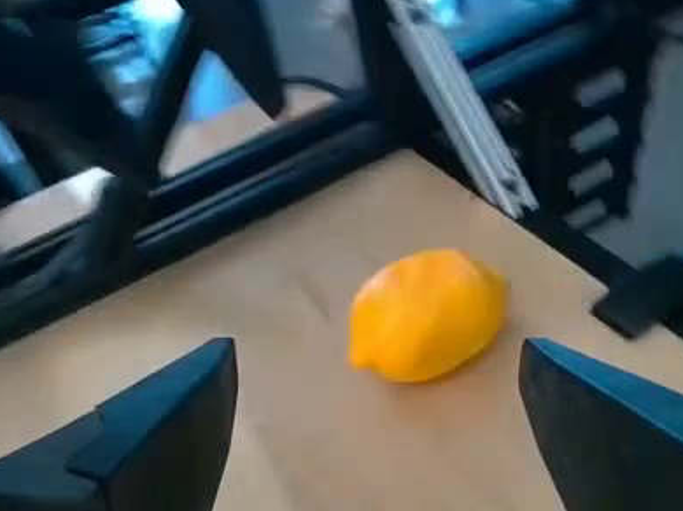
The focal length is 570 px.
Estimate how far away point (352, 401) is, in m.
0.27
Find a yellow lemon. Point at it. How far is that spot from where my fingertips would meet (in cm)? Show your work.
Where the fingertips would meet: pixel (386, 372), depth: about 11.0 cm
Yellow lemon: pixel (428, 305), depth: about 24.2 cm
Forward = object depth - fingertip depth = 24.2 - 11.0 = 13.2 cm
Right of the fingertips: about 3.0 cm
Down from the fingertips: about -0.5 cm
Distance = sqrt(forward^2 + right^2 + down^2) = sqrt(13.2^2 + 3.0^2 + (-0.5)^2) = 13.5 cm
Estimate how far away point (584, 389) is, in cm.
8.8
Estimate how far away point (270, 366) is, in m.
0.29
